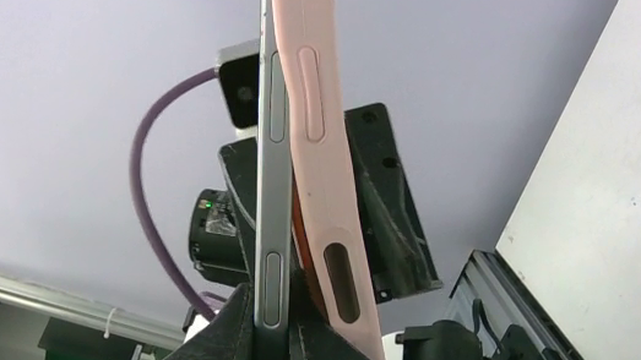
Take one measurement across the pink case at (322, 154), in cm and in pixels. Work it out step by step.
True size ~ 1.2 cm
Endpoints: (293, 158), (349, 151)
Size in the image = sqrt((349 - 293)**2 + (158 - 151)**2) = 56 px
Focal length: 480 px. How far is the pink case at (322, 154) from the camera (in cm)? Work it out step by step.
Depth = focal length * true size / size in the image = 480 * 1.2 / 56 = 10.3 cm
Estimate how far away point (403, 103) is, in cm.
67.6
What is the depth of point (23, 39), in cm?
66.1
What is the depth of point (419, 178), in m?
0.716
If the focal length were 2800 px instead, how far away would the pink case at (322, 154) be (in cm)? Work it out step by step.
Depth = focal length * true size / size in the image = 2800 * 1.2 / 56 = 60.0 cm
